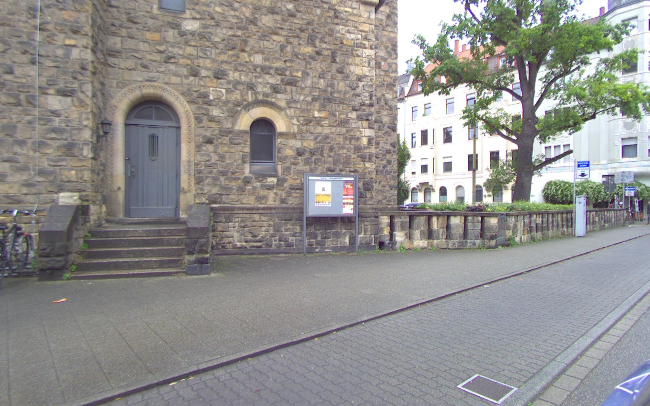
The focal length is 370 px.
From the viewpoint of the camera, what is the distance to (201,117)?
8.97 meters

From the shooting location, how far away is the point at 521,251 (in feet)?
34.9

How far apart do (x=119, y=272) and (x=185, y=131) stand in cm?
369

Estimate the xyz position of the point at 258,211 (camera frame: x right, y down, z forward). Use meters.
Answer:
(-1.65, 0.20, 9.29)

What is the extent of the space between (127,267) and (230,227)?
2.74 metres

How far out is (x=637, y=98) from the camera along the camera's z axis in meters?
21.2

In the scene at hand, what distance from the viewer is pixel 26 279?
20.4ft

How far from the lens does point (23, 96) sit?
7.13m

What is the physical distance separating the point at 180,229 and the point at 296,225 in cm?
294

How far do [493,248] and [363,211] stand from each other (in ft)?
13.7

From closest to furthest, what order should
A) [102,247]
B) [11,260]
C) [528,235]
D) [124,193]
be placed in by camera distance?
[11,260] → [102,247] → [124,193] → [528,235]

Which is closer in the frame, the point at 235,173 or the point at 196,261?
the point at 196,261

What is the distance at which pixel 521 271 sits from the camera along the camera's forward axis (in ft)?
25.5

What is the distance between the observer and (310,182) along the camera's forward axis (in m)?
9.47

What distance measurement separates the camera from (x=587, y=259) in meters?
9.78

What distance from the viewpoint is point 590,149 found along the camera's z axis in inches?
1398

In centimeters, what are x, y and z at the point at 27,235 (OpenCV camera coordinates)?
(-518, 54, 655)

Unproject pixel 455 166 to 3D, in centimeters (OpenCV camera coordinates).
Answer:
(1626, -438, 4624)

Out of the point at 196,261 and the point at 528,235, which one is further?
the point at 528,235

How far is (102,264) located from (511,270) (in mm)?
7953

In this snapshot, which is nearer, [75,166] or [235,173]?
[75,166]

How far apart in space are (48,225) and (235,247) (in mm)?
3827

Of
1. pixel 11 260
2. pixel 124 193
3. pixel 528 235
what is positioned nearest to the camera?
pixel 11 260
